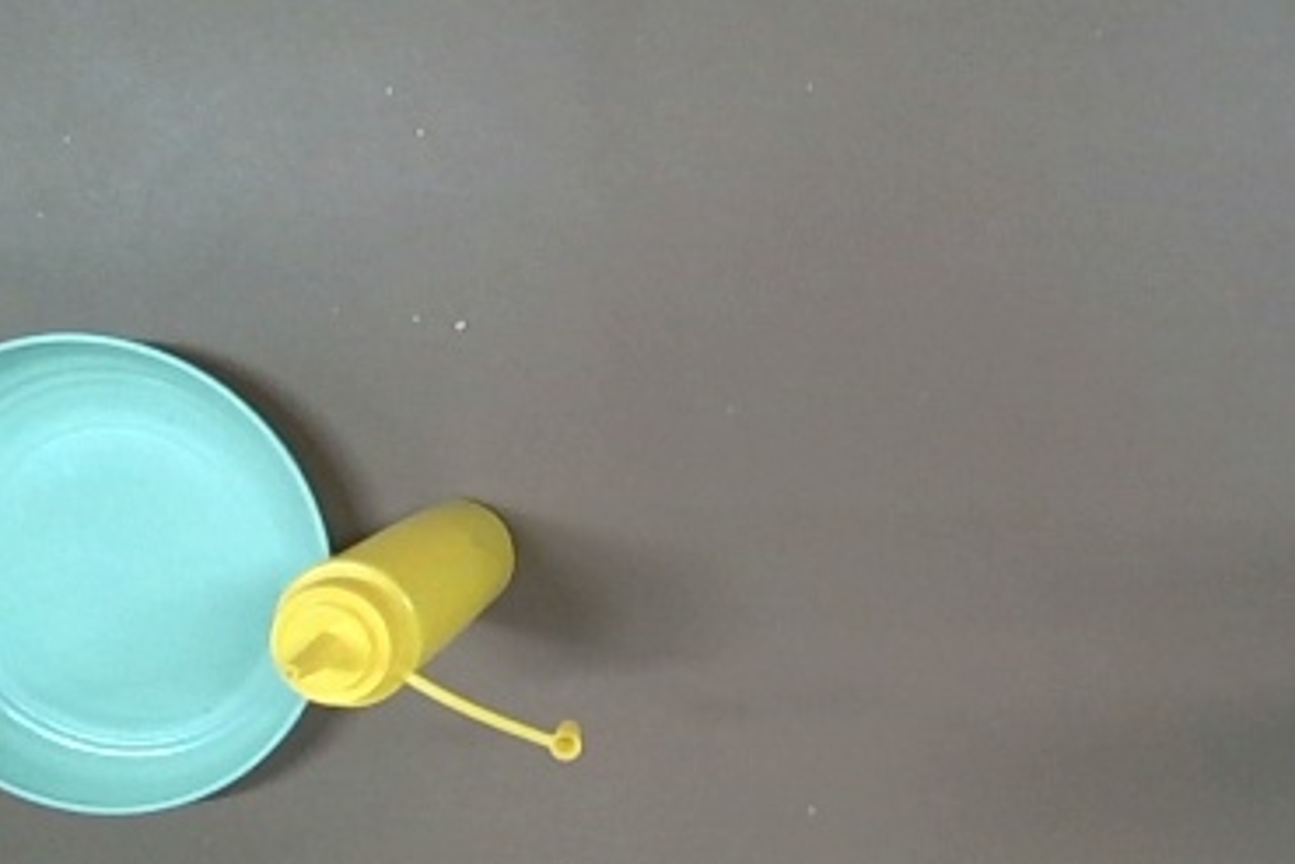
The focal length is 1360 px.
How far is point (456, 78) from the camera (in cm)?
52.9
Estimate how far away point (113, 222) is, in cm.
54.3
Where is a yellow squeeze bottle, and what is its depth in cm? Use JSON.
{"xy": [376, 610], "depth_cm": 41.4}
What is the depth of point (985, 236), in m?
0.534
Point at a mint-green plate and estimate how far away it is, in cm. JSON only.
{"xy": [82, 522], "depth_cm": 55.9}
